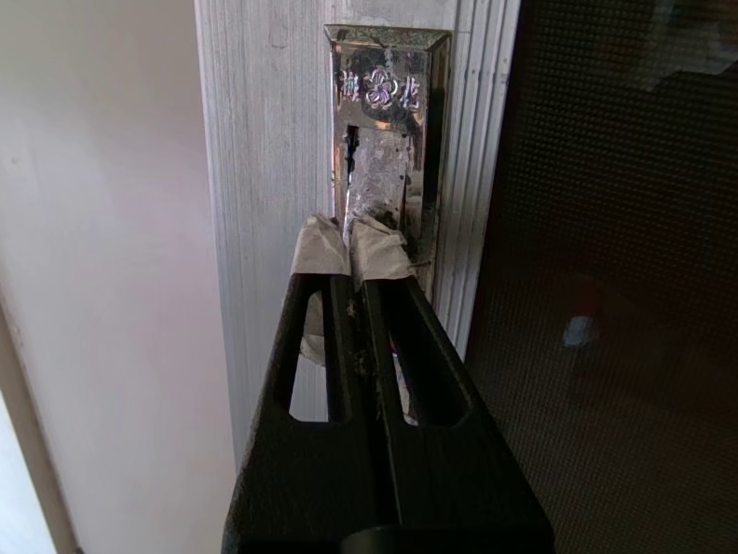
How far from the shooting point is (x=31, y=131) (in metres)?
0.501

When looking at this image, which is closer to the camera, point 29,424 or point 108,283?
point 108,283

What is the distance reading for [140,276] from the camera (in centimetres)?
52.5

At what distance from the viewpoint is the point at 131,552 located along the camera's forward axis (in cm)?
86.6

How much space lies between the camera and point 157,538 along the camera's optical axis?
0.793 metres

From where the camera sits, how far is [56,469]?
2.883 feet

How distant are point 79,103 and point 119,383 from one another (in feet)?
1.045

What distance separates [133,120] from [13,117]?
0.160m

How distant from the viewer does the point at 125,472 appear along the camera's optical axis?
2.434ft

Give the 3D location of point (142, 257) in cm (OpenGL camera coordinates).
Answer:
(-20.0, 1.7, -51.0)

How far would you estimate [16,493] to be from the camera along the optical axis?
96.3 centimetres

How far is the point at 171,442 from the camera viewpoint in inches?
25.32

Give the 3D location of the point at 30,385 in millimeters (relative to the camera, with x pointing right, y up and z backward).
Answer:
(-455, -147, -762)

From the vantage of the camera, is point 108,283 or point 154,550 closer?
point 108,283

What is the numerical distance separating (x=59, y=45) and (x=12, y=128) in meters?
0.125

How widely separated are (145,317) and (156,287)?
0.151ft
